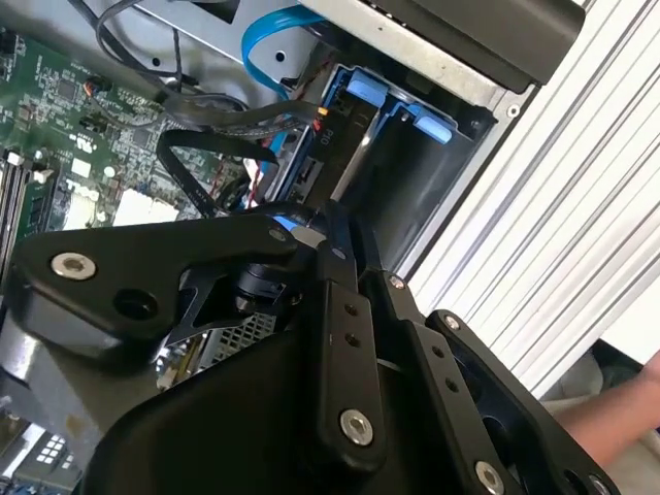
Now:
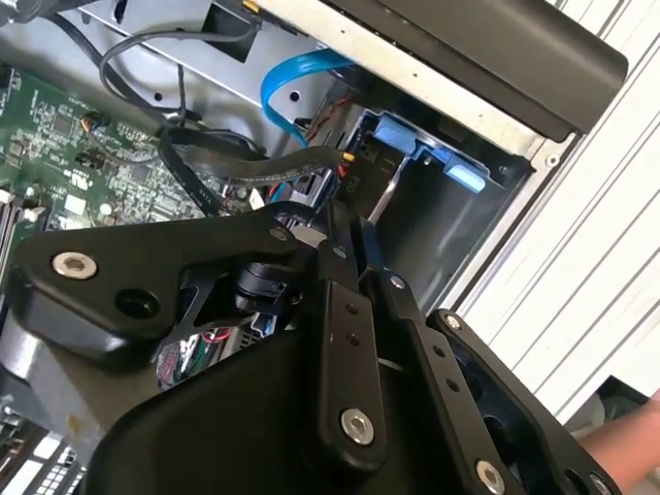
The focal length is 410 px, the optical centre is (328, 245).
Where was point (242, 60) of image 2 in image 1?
[229, 21]
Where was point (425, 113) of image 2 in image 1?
[395, 68]
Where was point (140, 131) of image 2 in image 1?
[140, 96]
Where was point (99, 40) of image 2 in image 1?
[97, 4]
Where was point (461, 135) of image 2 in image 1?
[427, 88]
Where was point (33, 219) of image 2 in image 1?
[42, 181]
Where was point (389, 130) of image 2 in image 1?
[361, 84]
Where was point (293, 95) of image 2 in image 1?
[278, 55]
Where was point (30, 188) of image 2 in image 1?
[38, 151]
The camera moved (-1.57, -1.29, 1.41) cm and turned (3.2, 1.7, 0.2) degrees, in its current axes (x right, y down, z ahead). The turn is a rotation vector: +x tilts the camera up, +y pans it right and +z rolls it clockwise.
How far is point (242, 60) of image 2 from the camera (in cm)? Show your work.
Match in image 1: (229, 21)
Lens distortion: small
Without the rotation = (229, 21) rotated by (-3.2, -1.7, -0.2) degrees = (218, 49)
Parallax in x = 218 - 242 = -24 px
Pixels from centre = 218 - 328 = -110 px
Depth = (focal length · move right - pixels from centre · move ahead) / parallax = (410 · (-1.57) - (-110) · 1.41) / (-24) = (-643.7 - (-155.1)) / (-24) = -488.6 / (-24) = 20.4 cm
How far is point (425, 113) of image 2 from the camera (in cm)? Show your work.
Match in image 1: (395, 68)
Lens distortion: small
Without the rotation = (395, 68) rotated by (-3.2, -1.7, -0.2) degrees = (381, 95)
Parallax in x = 381 - 425 = -44 px
Pixels from centre = 381 - 328 = 53 px
Depth = (focal length · move right - pixels from centre · move ahead) / parallax = (410 · (-1.57) - 53 · 1.41) / (-44) = (-643.7 - 74.73) / (-44) = -718.43 / (-44) = 16.3 cm
